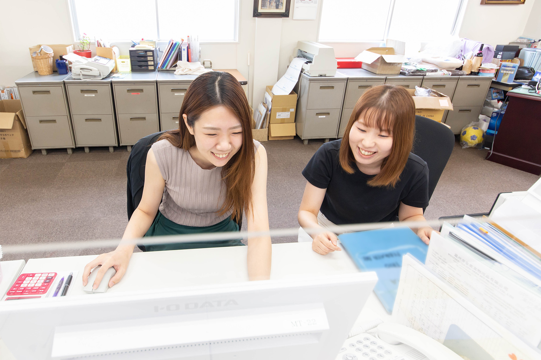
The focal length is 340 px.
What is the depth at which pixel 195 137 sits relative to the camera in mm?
1053

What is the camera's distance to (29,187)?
102 inches

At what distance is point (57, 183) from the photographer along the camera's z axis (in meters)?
2.69

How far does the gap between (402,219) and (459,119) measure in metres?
3.14

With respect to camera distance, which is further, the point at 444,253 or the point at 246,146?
the point at 246,146

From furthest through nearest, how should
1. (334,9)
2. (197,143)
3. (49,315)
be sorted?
(334,9) > (197,143) > (49,315)

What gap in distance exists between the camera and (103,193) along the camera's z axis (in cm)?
261

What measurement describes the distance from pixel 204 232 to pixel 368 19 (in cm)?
370

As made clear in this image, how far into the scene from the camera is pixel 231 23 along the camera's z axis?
365cm

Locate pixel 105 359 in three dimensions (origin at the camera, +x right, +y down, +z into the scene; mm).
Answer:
(-209, 227, 430)

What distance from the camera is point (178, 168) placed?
3.83 ft

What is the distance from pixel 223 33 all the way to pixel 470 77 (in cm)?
271

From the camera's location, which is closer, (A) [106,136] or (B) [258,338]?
(B) [258,338]

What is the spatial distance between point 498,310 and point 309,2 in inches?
142

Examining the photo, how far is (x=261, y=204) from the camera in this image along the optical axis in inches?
45.8

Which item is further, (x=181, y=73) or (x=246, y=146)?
(x=181, y=73)

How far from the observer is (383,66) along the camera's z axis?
353cm

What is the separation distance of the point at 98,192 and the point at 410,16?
12.9 feet

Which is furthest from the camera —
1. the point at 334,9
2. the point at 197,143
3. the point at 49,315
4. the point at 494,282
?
the point at 334,9

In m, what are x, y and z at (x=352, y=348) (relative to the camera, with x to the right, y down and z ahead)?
(0.18, 0.37, 0.75)

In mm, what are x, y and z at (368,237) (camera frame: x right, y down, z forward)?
(335, 196, 1162)

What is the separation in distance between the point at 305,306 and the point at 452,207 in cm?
256

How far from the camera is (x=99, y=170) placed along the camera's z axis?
2.95 meters
